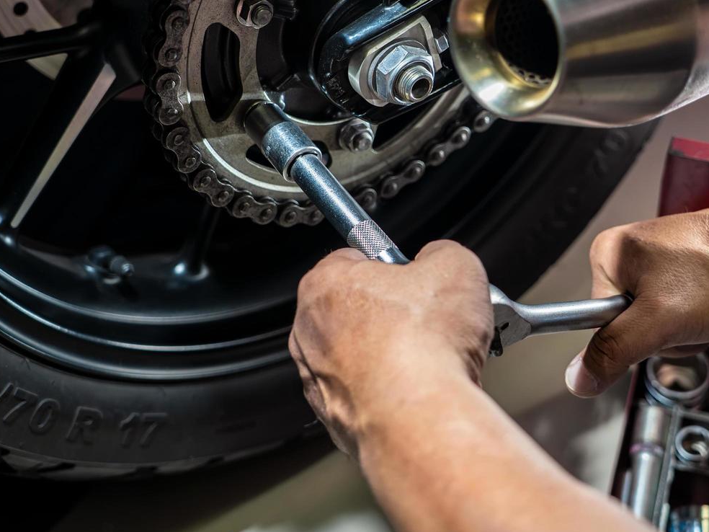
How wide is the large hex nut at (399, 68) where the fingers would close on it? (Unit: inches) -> Around 1.4 in across.
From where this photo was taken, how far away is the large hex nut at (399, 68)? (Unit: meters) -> Approximately 0.975 m.
